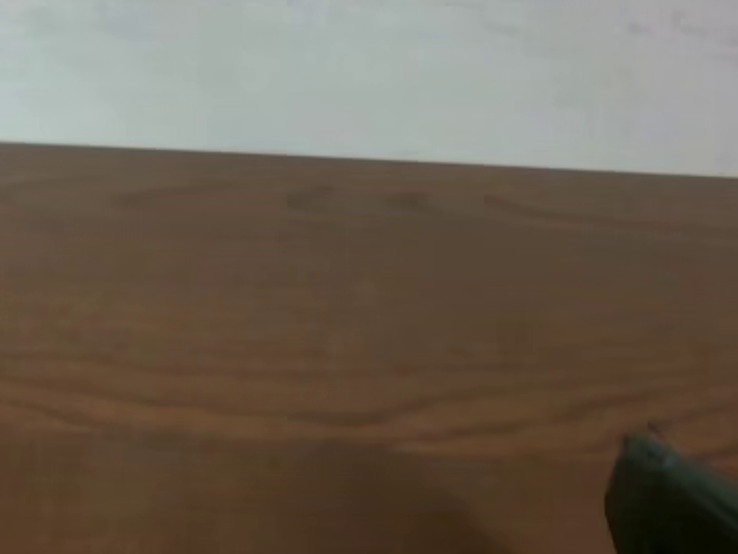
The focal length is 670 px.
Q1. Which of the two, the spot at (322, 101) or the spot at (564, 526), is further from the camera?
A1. spot at (322, 101)

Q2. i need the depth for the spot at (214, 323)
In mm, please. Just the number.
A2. 394

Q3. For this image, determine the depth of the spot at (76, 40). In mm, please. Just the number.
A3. 540

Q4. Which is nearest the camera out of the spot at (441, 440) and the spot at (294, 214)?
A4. spot at (441, 440)

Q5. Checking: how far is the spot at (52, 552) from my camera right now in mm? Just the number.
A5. 259

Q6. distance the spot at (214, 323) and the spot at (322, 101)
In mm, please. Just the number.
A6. 274

